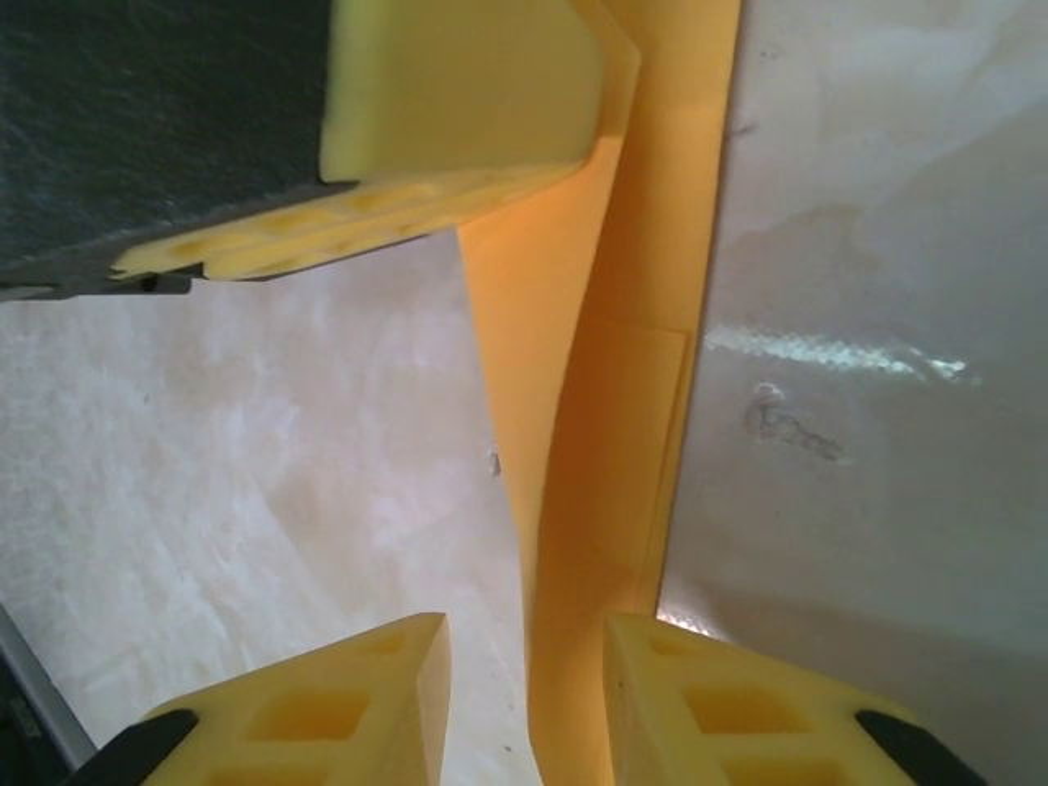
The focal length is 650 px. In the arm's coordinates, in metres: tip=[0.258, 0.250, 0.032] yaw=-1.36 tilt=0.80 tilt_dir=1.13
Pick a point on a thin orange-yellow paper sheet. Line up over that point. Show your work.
Thin orange-yellow paper sheet: pixel (587, 271)
Spot straight below the gripper: (598, 610)
Offset right in the image ~ 0.000 m
Offset up in the image ~ 0.056 m
Image right, in the arm's axes = (cos(yaw), sin(yaw)) = (cos(-1.36), sin(-1.36)) = (0.209, -0.978)
Image up, in the arm's axes = (-sin(yaw), cos(yaw)) = (0.978, 0.209)
Move = offset right * image right + offset up * image up = 0.000 * (0.209, -0.978) + 0.056 * (0.978, 0.209) = (0.055, 0.012) m
Target = tip + move = (0.258, 0.250) + (0.055, 0.012) = (0.313, 0.262) m
Length of the move = sqrt(0.055**2 + 0.012**2) = 0.056 m
Lined up already (within 0.02 m)? 0.056 >= 0.02, so no
